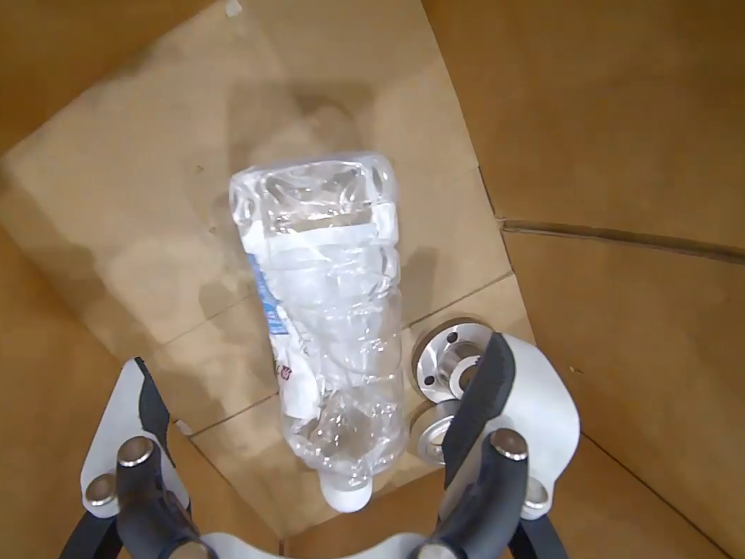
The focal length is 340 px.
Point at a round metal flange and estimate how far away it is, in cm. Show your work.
Pixel: (448, 354)
Edges: (428, 398), (464, 322)
Span in the image = sqrt((464 - 428)^2 + (398 - 322)^2) = 84 px
Actual span ≈ 5.4 cm
Distance from the camera = focal length * actual span / span in the image = 340 * 5.4 / 84 = 21.9 cm
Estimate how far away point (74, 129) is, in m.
0.150
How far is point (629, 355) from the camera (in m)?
0.146
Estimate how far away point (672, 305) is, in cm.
11.3
